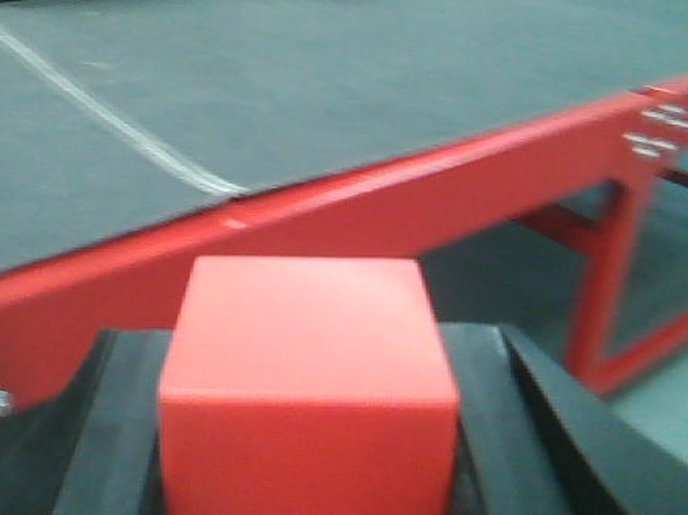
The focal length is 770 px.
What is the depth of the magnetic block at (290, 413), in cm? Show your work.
Real size ~ 3.4 cm
Edge pixels: (161, 413), (458, 413)
Size in the image = 458 - 161 = 297 px
Distance = focal length * real size / size in the image = 770 * 3.4 / 297 = 8.8 cm
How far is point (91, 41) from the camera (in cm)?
113.3
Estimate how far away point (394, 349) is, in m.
0.093
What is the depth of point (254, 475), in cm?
8.8
